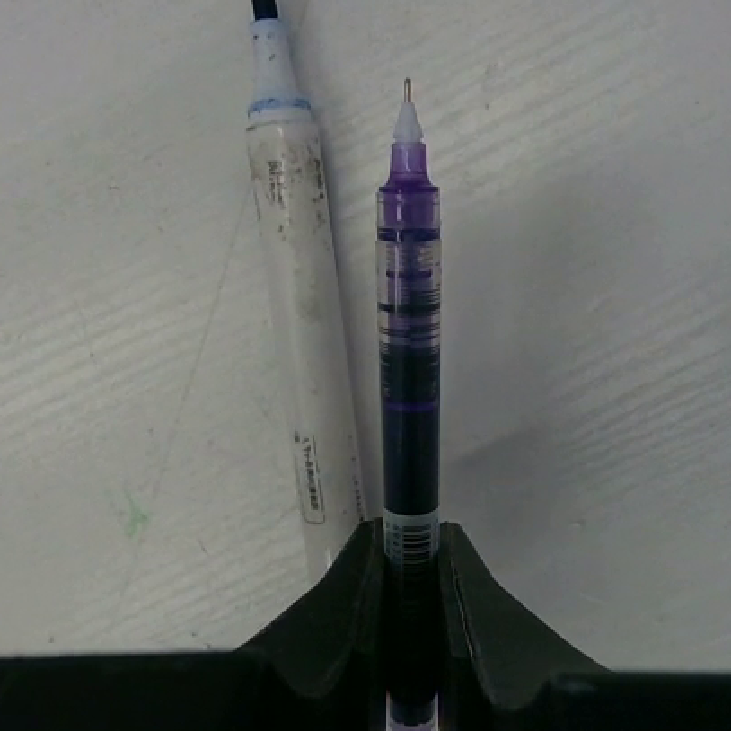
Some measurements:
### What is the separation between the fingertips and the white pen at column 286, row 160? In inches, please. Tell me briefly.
The distance from the fingertips to the white pen at column 286, row 160 is 3.0 in.

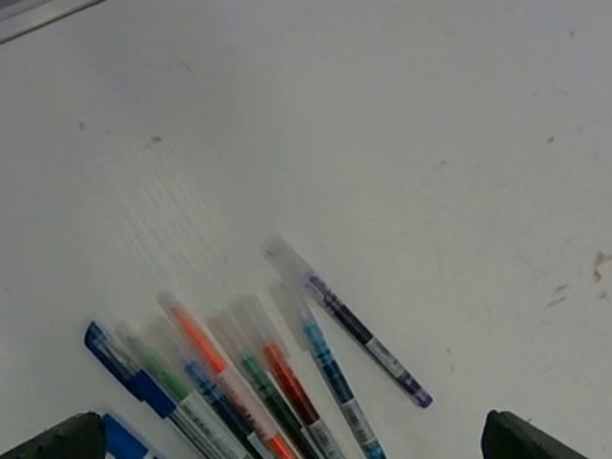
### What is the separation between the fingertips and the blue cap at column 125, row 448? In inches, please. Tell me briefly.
The distance from the fingertips to the blue cap at column 125, row 448 is 9.3 in.

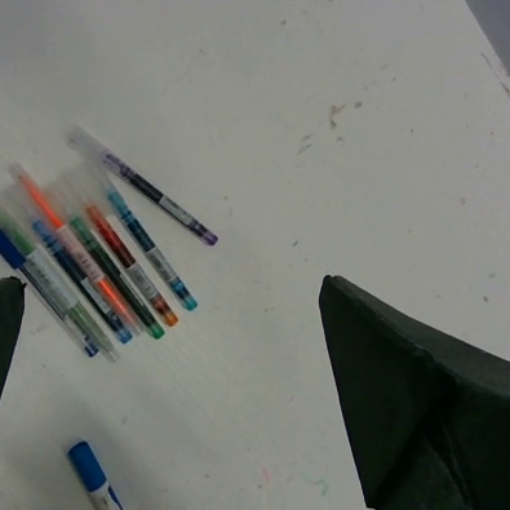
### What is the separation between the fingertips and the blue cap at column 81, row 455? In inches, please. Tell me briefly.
The distance from the fingertips to the blue cap at column 81, row 455 is 10.8 in.

